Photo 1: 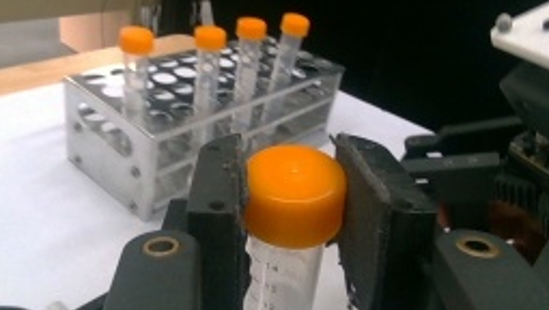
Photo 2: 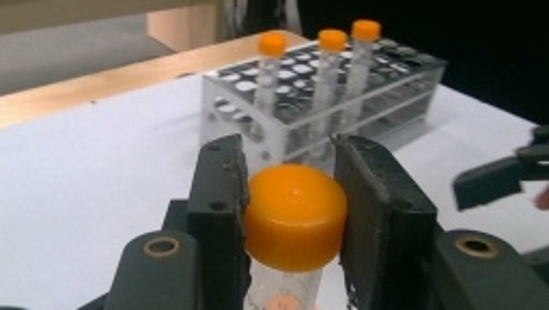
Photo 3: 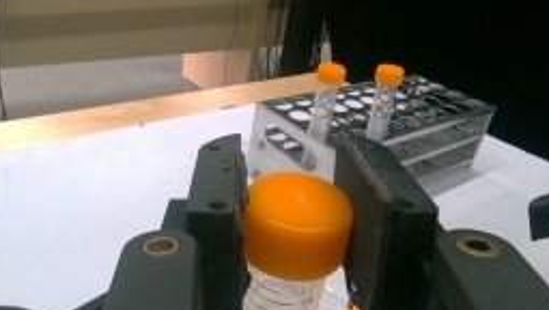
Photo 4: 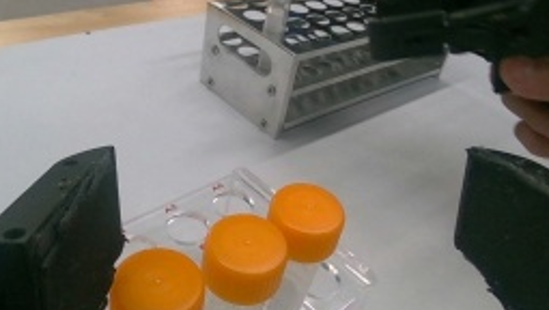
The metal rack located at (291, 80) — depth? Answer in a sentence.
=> The depth is 33.9 cm.
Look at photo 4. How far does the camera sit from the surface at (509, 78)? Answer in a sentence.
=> I'd say 25.7 cm.
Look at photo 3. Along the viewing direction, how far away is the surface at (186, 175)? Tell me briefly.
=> Estimated at 43.0 cm.
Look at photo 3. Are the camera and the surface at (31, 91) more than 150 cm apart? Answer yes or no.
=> yes
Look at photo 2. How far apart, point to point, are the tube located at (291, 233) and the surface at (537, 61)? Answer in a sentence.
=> They're about 114.7 cm apart.
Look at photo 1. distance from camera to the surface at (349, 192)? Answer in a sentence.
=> That's 9.6 cm.
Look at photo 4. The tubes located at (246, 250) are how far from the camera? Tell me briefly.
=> 11.1 cm.
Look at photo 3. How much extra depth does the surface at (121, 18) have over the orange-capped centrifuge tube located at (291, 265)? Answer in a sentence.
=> It's 151.2 cm farther away.
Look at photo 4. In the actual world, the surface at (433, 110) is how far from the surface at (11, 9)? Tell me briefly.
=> Roughly 216.5 cm in a straight line.
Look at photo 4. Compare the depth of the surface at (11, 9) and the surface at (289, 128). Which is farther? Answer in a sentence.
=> I think the surface at (11, 9).
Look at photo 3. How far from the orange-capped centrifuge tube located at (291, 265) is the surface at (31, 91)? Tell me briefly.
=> Estimated: 233.7 cm.
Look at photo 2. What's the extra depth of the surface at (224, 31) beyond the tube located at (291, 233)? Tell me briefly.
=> 193.0 cm farther.
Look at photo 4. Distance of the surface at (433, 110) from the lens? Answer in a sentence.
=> It's about 45.4 cm away.
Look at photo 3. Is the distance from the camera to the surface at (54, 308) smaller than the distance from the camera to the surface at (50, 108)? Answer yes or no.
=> yes
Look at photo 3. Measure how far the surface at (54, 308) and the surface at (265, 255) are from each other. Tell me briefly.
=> Straight line: 23.4 cm.
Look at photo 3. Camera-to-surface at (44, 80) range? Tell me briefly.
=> Looks like 224.9 cm.
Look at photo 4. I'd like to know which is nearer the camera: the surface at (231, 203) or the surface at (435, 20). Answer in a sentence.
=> It looks like the surface at (231, 203) is nearer.
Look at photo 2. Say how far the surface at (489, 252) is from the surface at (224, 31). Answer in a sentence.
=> It's about 203.7 cm.
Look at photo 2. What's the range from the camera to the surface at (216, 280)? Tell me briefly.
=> Estimated at 7.9 cm.
